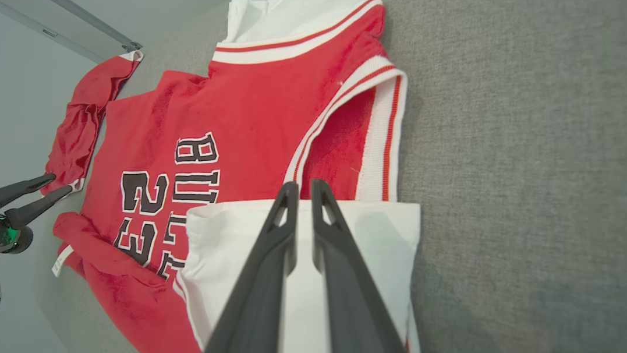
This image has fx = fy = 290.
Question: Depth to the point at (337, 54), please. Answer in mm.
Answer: 174 millimeters or so.

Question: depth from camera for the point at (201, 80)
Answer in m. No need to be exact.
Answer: It's roughly 0.25 meters from the lens.

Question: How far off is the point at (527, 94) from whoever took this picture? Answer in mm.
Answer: Depth: 125 millimeters.

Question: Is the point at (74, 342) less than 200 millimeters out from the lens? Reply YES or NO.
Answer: NO

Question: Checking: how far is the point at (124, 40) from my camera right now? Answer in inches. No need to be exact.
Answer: Somewhere near 37 inches.

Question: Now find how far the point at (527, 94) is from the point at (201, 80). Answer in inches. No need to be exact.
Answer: About 9 inches, straight-line.

